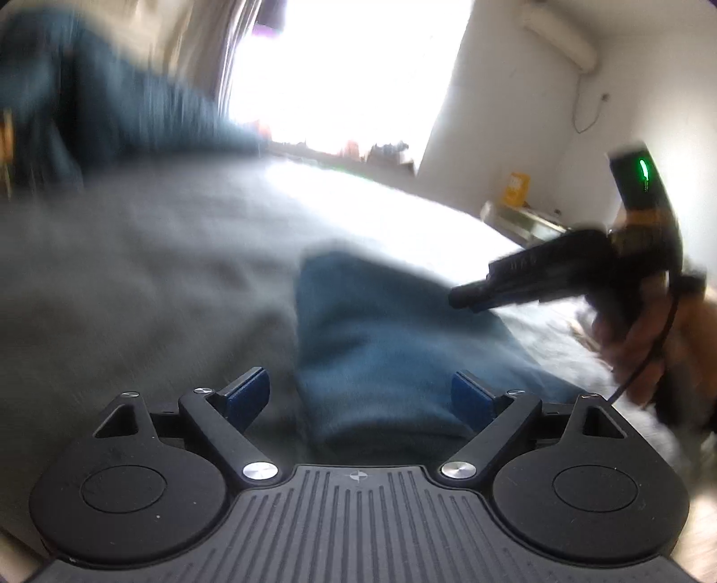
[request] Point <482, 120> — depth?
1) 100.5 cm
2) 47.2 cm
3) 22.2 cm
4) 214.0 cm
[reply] 4) 214.0 cm
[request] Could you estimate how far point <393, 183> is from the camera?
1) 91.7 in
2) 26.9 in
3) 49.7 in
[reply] 1) 91.7 in
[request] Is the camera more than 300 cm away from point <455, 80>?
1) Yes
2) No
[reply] 2) No
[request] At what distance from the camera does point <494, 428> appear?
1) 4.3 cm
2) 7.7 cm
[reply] 2) 7.7 cm
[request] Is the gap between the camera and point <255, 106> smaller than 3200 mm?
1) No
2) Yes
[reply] 2) Yes
